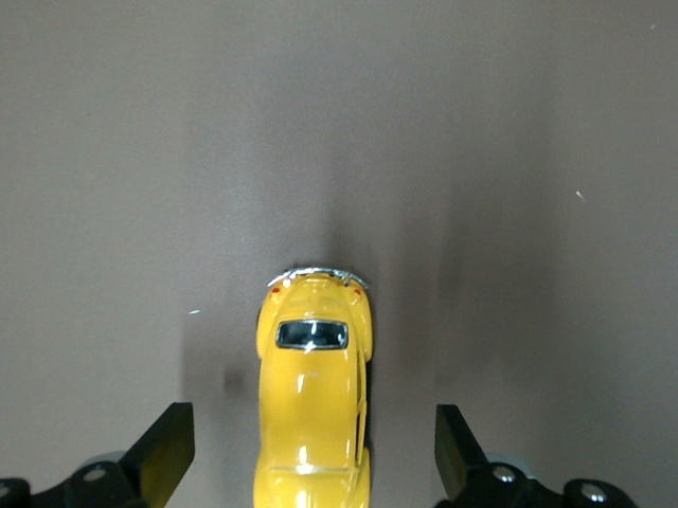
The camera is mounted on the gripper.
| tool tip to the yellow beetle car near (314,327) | 42mm |
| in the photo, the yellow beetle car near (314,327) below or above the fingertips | above |
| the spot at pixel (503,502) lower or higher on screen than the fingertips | lower |
